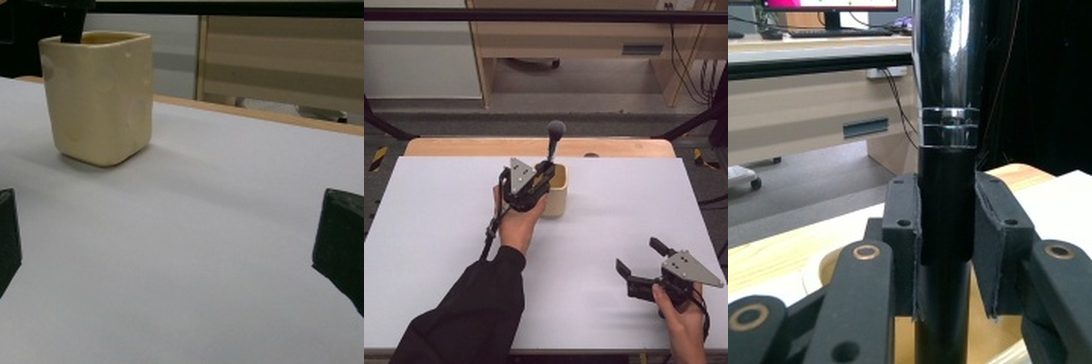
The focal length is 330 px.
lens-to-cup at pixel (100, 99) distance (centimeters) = 26.3
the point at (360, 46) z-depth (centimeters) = 125.6
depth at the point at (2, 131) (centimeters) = 37.5
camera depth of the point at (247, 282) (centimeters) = 19.6
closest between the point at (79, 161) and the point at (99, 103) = point at (99, 103)
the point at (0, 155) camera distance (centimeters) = 32.1
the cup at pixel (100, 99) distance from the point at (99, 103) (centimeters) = 0.4
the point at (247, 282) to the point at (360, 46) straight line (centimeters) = 132.7
